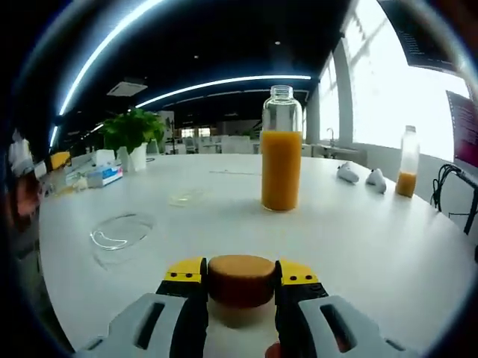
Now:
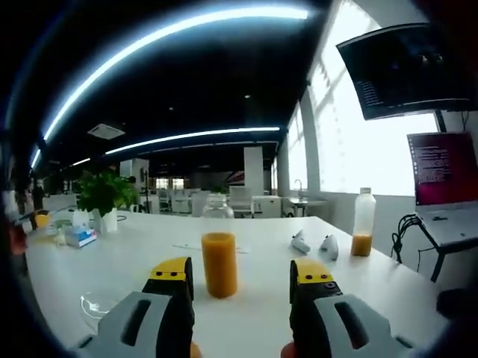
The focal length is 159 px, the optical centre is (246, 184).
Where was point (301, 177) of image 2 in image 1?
[333, 127]
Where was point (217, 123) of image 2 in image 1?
[245, 70]
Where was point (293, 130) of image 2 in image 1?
[325, 80]
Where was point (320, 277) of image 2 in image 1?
on the gripper
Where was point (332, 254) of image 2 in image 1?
[380, 187]
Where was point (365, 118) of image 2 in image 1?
[409, 64]
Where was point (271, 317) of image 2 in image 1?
[343, 234]
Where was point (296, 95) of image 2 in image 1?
[329, 45]
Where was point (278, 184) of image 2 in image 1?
[307, 134]
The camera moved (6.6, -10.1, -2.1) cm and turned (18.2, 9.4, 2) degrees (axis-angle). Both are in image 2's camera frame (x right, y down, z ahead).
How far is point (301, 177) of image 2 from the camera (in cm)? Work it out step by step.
Same point in image 1: (333, 127)
Lens distortion: too large to triangulate
Estimated depth ≈ 308.0 cm
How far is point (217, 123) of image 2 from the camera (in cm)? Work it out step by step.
Same point in image 1: (245, 70)
Lens distortion: too large to triangulate
Estimated depth ≈ 382.4 cm
